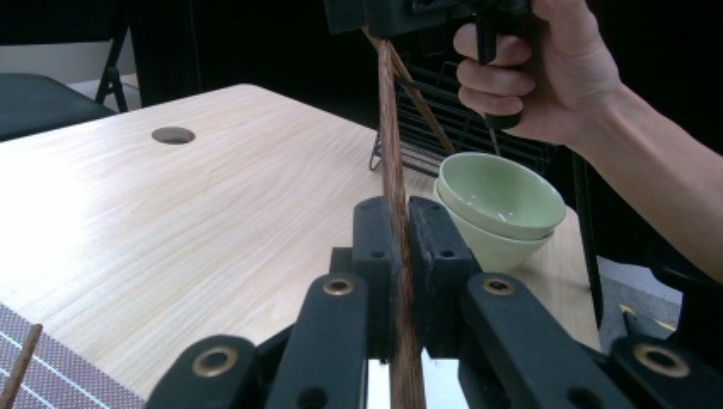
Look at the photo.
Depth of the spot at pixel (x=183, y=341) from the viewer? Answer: 243 mm
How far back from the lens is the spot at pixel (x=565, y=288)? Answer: 384 mm
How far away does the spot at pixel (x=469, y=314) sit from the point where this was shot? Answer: 68 mm
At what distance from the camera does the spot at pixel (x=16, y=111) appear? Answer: 836 mm
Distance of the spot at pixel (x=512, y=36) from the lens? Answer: 230 mm
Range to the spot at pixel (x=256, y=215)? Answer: 369 mm
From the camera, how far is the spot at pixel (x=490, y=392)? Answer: 65 mm
